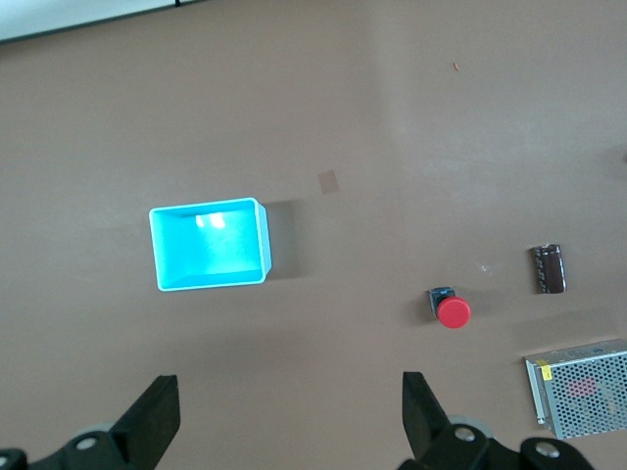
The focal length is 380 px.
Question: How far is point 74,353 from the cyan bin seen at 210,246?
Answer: 28.1 cm

